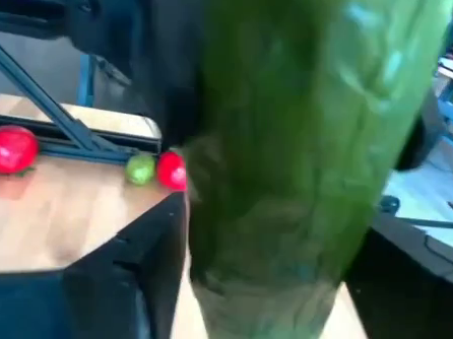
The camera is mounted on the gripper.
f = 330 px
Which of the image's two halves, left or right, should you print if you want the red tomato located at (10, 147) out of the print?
Right
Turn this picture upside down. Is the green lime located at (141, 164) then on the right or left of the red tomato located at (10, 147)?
Left
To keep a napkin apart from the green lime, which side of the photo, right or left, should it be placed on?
Right
